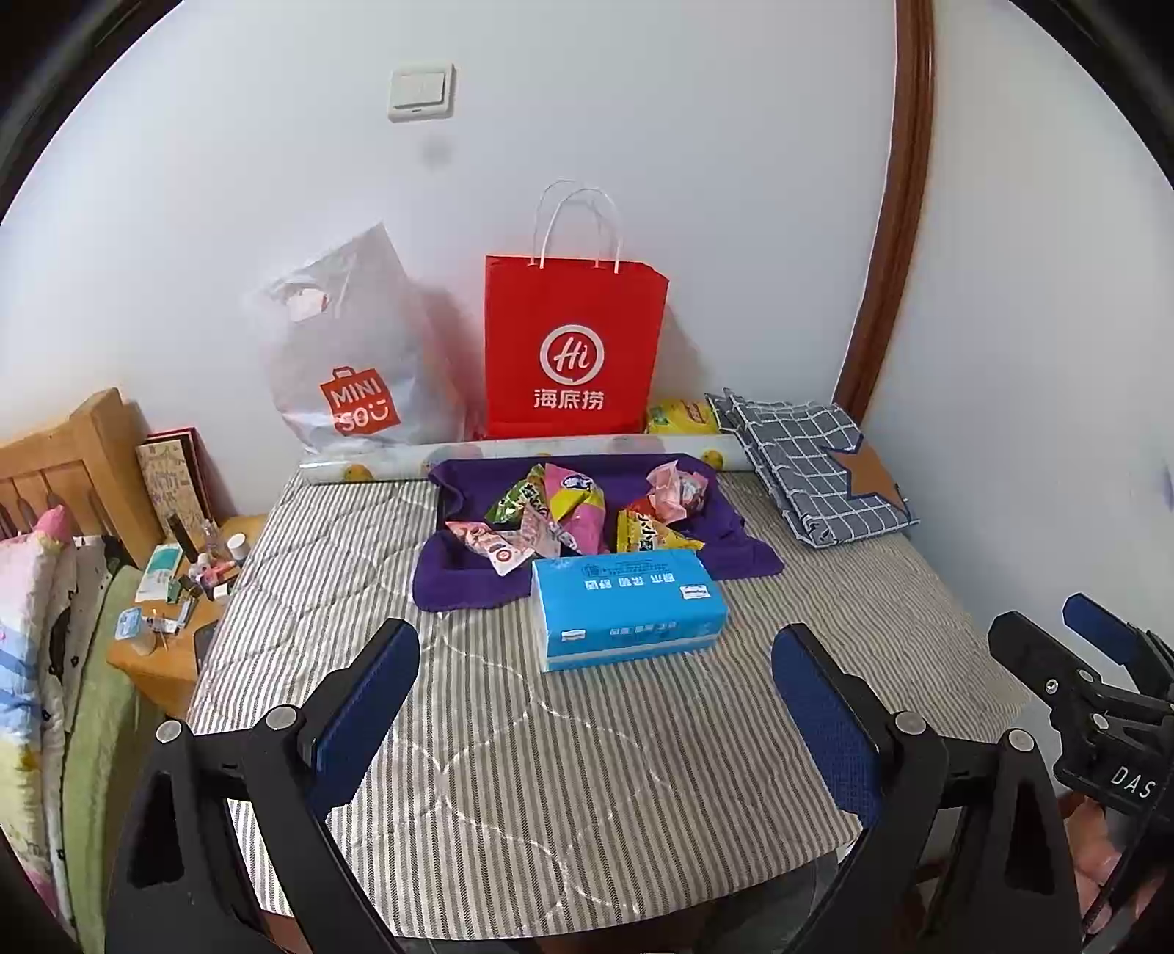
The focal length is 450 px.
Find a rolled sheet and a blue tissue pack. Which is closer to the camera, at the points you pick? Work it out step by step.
Rolled sheet: at (514, 451), depth ≈ 57.6 cm
Blue tissue pack: at (628, 610), depth ≈ 35.3 cm
Compare the depths: 35.3 < 57.6
Answer: blue tissue pack
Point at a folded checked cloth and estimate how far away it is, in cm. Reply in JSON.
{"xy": [815, 470], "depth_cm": 63.9}
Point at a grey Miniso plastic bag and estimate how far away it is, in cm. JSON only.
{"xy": [345, 359], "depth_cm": 46.5}
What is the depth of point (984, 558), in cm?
51.6
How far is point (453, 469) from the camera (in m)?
0.546
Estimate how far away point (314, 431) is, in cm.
51.5
